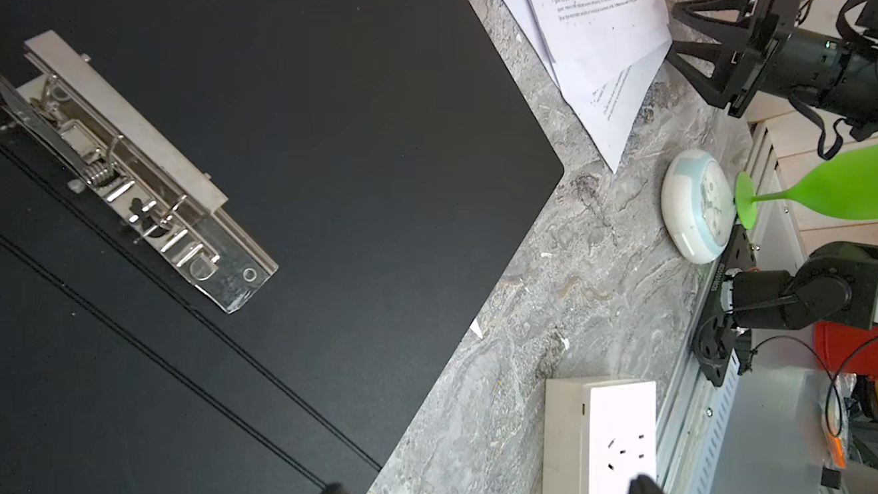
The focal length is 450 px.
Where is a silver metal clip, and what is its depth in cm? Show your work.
Position in the image: (68, 106)
Endpoints: (48, 147), (109, 84)
Size in pixels = √((109 − 48)² + (147 − 84)²) = 88 px
True size ≈ 3.1 cm
Depth = focal length × true size / size in pixels = 450 × 3.1 / 88 = 15.9 cm
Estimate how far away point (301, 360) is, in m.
0.209
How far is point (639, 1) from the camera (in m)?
0.454
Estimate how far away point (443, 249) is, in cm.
26.8
